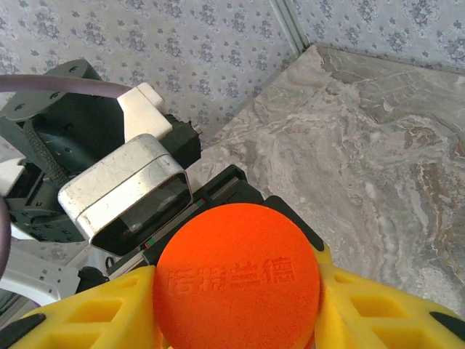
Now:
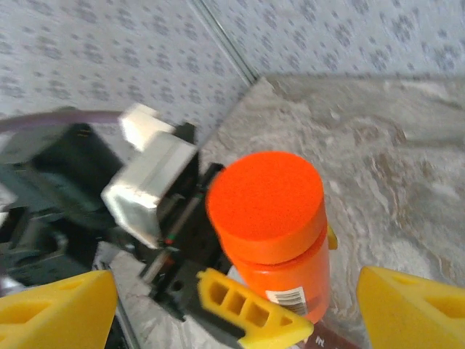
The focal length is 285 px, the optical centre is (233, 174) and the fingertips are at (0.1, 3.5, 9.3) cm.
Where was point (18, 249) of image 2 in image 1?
[33, 207]
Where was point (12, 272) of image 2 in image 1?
[26, 227]
